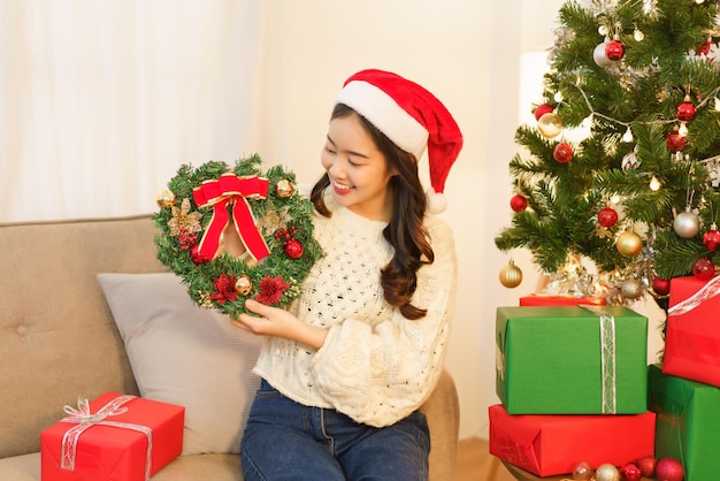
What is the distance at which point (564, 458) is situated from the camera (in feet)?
5.49

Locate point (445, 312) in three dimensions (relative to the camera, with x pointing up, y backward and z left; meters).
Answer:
(-0.16, -1.75, -0.19)

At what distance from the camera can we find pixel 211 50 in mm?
2525

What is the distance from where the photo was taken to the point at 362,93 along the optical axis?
1663 mm

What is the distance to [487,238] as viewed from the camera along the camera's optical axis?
3.23 m

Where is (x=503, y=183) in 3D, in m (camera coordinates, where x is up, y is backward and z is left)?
(0.23, -3.17, -0.57)

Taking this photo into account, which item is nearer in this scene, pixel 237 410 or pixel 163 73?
pixel 237 410

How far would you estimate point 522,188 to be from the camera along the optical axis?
1940 millimetres

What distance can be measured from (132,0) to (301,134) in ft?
2.41

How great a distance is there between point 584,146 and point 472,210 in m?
1.35

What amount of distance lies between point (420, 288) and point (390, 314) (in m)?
0.09

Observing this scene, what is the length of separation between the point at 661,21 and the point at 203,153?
1.45 m

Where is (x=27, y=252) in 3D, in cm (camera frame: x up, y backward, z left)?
(-3, -191, 79)

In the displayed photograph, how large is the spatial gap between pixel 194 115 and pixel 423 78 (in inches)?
35.5

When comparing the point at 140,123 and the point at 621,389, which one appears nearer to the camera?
the point at 621,389

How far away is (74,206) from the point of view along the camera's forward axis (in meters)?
2.32

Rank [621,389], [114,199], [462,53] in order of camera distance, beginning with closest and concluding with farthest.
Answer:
1. [621,389]
2. [114,199]
3. [462,53]

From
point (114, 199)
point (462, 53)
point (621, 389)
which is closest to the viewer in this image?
point (621, 389)

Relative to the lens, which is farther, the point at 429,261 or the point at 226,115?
the point at 226,115

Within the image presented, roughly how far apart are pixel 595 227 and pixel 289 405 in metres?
0.78

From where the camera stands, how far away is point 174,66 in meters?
2.46

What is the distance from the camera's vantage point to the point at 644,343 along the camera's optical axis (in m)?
1.66

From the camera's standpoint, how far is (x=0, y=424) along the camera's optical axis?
5.83 ft
